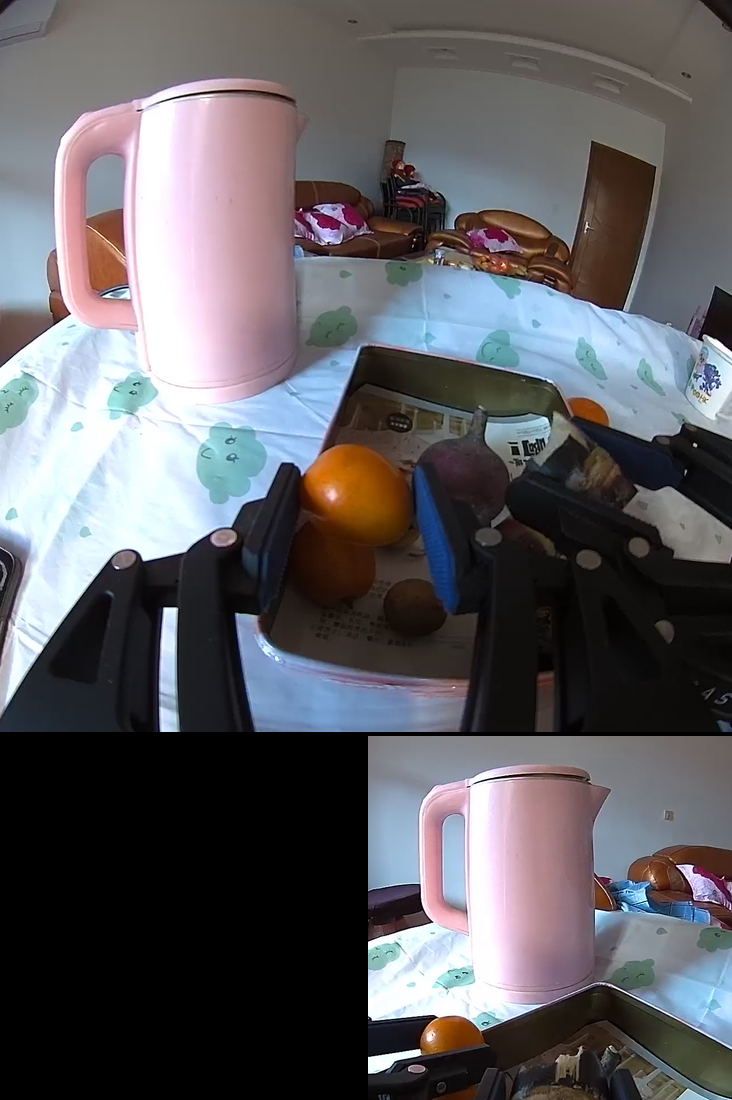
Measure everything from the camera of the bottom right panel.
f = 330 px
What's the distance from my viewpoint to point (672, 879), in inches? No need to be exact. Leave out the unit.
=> 93
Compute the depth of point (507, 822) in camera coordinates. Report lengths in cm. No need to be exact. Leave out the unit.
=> 28
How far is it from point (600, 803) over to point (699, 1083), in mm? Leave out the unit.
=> 271
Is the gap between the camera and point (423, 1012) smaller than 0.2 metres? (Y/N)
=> N
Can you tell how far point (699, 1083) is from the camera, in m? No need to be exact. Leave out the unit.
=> 0.19
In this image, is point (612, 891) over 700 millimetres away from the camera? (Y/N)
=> Y
